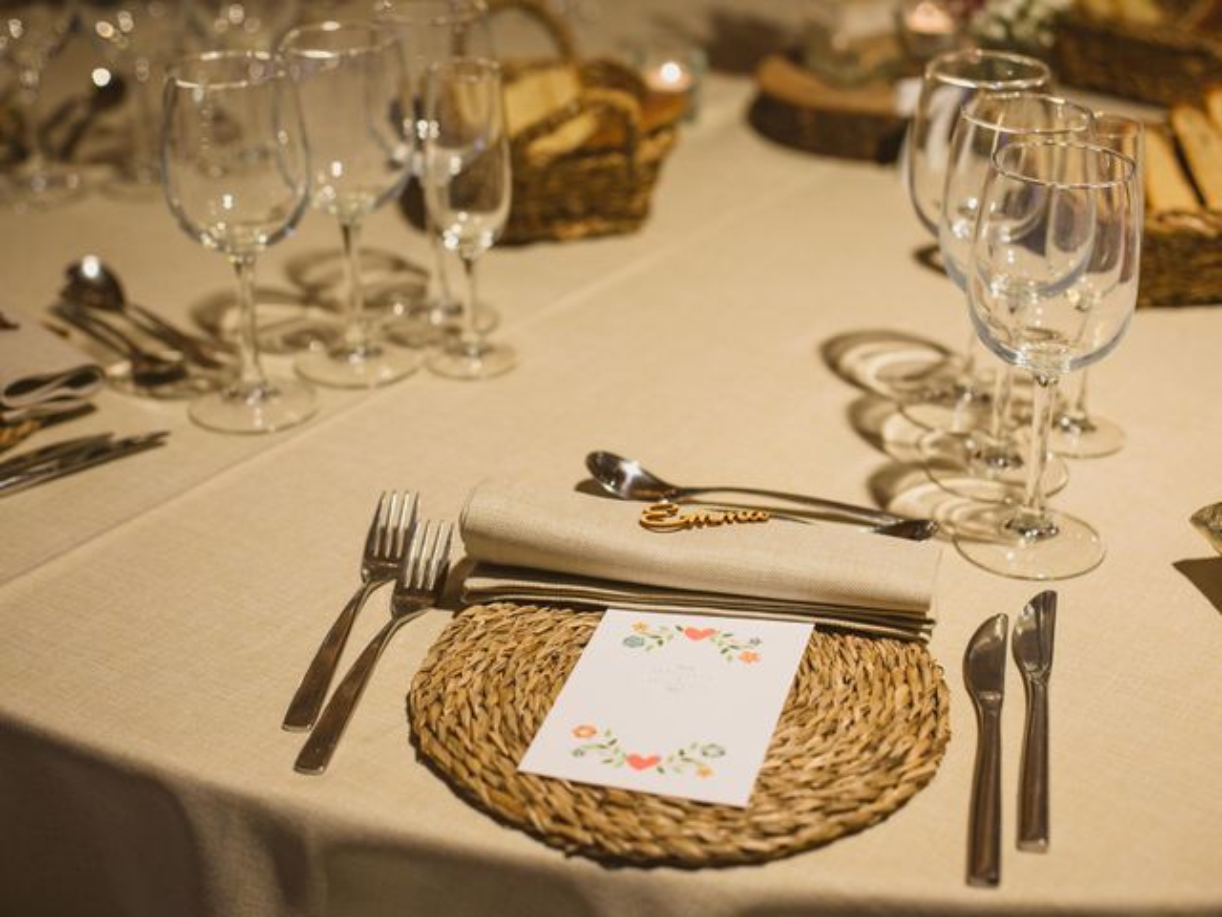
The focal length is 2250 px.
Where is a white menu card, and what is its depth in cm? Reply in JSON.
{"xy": [673, 705], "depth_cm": 145.1}
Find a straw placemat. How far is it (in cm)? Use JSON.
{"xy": [799, 788], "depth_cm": 138.3}
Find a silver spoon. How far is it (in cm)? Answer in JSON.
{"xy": [659, 490], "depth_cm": 172.6}
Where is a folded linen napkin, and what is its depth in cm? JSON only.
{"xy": [690, 562], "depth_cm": 154.5}
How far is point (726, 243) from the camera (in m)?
2.317
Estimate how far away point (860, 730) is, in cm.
142.8
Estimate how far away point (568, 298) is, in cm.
216.9
